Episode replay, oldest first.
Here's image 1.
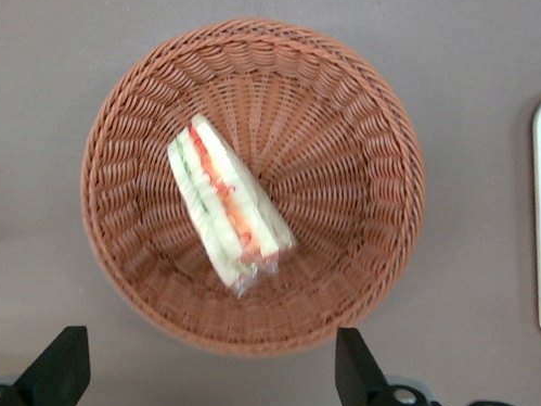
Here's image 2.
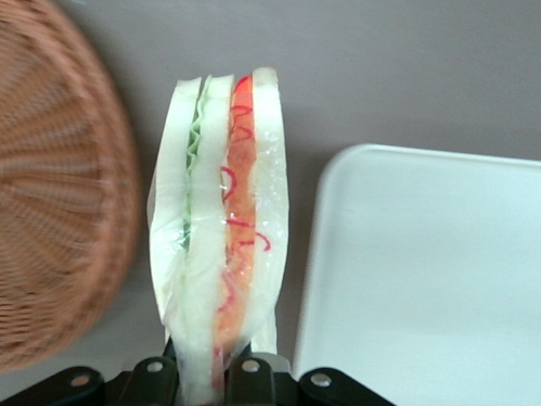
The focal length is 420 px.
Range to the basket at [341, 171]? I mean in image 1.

About 39.1 centimetres.

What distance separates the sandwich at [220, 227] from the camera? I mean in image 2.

About 14.7 centimetres.

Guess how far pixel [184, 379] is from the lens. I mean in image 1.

About 45.7 centimetres.

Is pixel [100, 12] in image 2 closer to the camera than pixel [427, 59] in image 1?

Yes.

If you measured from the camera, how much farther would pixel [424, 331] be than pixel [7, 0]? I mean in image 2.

About 12.0 centimetres.

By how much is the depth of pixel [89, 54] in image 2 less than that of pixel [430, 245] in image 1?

19.3 centimetres.

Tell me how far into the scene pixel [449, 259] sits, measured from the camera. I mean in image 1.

About 43.0 centimetres.

